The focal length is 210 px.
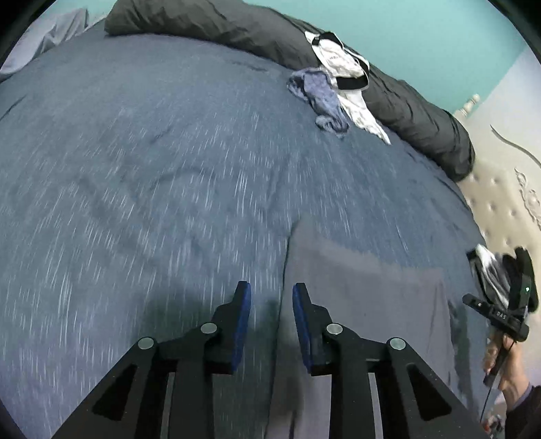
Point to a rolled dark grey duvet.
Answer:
[218,21]

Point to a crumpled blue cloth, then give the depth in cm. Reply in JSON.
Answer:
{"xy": [322, 96], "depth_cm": 41.7}

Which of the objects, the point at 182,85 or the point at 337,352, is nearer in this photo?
the point at 337,352

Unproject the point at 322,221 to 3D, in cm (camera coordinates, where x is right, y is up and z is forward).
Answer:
(5.9, -0.1, 23.9)

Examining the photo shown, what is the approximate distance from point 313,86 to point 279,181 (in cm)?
33.7

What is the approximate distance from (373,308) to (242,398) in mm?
168

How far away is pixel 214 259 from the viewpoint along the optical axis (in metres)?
0.16

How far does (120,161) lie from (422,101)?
45.48 inches

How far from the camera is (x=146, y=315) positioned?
0.375 feet

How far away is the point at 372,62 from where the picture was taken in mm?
719

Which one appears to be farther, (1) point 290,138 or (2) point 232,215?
(1) point 290,138

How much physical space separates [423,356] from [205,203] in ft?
1.17

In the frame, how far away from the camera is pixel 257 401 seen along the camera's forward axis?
11.5 cm

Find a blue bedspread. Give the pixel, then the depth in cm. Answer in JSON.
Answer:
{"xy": [149, 186], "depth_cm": 16.7}

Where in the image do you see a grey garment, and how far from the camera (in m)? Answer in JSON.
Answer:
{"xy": [366, 299], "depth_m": 0.207}

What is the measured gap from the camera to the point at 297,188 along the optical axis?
24.9 centimetres

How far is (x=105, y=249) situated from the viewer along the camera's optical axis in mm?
122

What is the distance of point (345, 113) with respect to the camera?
551mm

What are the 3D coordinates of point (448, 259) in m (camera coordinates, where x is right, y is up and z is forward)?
(0.448, -0.093, 0.389)

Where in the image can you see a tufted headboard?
(501, 203)

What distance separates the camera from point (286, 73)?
1.666ft

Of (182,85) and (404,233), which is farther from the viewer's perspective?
(404,233)
